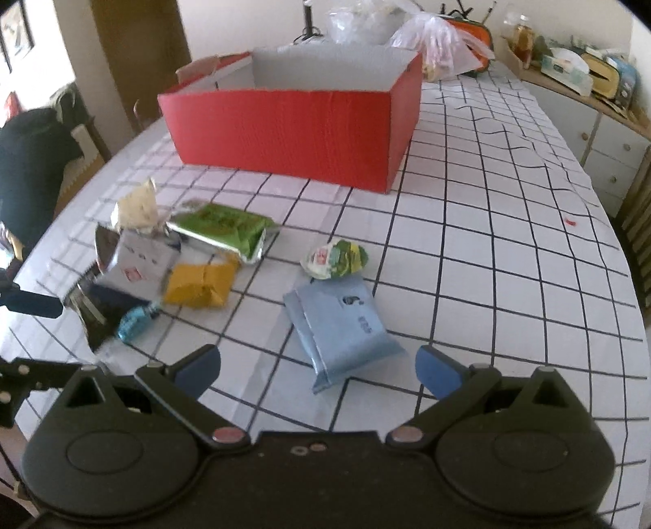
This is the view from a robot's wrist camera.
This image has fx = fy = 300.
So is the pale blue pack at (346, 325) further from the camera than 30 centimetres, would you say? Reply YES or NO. NO
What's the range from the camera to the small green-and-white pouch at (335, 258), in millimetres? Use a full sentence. From where the picture was taken, the small green-and-white pouch at (335, 258) is about 220 millimetres away.
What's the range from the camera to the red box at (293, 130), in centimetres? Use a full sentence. In this image, the depth of the red box at (293, 130) is roughly 25.6 centimetres.
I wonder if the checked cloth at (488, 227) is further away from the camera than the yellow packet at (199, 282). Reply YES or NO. YES
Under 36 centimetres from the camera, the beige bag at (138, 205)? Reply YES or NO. YES
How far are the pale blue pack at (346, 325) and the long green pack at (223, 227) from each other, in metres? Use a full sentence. Measured point to point, the pale blue pack at (346, 325) and the long green pack at (223, 227) are 0.138 metres apart.
